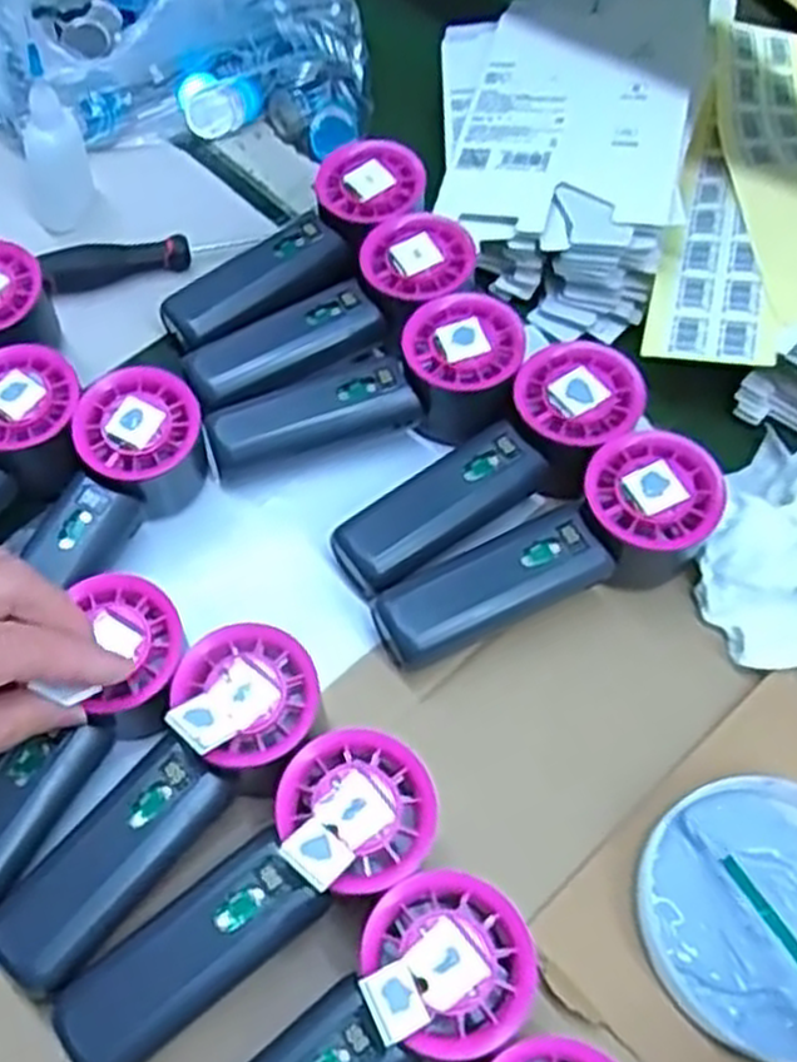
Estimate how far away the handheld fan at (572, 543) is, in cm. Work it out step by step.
Edge pixels: (399, 666), (713, 459)
Physical span ≈ 16.5 cm
Span in pixels = sqrt((713 - 399)^2 + (666 - 459)^2) = 376 px
Focal length ≈ 960 px
Distance from the camera = focal length * physical span / span in pixels = 960 * 16.5 / 376 = 42.1 cm
